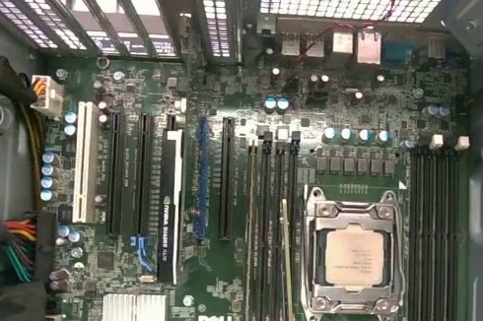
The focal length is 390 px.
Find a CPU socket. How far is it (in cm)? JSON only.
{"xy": [351, 262], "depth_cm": 28.9}
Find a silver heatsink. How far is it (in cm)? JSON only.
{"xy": [134, 318], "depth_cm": 27.8}
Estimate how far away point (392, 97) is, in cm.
30.3
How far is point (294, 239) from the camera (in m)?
0.29
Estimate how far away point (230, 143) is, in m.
0.29
